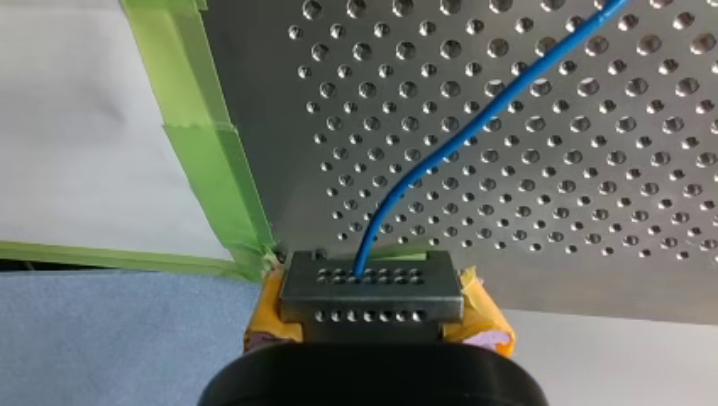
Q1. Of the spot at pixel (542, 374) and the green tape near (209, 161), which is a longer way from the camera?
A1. I'd go with the spot at pixel (542, 374).

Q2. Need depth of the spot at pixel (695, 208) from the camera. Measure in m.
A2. Depth: 0.273 metres.

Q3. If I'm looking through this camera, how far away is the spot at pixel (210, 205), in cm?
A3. The camera is 34.5 centimetres from the spot at pixel (210, 205).

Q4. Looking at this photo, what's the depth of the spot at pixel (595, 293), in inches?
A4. The depth is 13.4 inches.

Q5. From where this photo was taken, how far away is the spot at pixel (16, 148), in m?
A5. Roughly 0.347 metres from the viewpoint.

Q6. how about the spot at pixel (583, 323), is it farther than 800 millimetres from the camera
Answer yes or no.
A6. no

